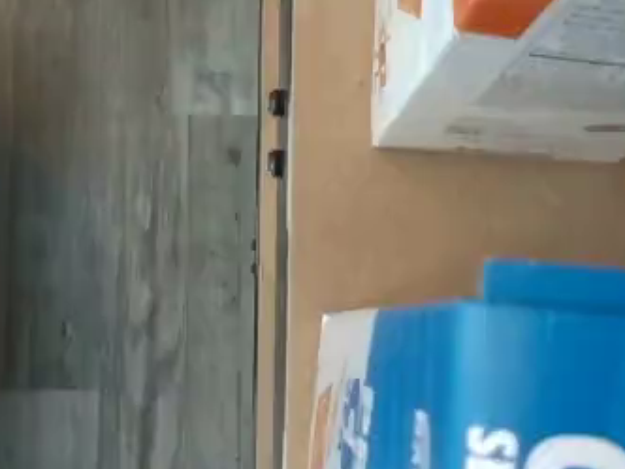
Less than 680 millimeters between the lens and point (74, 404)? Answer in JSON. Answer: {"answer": false}
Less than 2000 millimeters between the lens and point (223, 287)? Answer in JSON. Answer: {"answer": true}
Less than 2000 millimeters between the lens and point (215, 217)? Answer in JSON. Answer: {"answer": true}
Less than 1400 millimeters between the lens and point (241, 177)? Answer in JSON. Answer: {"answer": true}
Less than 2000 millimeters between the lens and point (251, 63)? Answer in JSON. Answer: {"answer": true}
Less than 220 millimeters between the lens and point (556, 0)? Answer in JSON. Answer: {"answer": true}
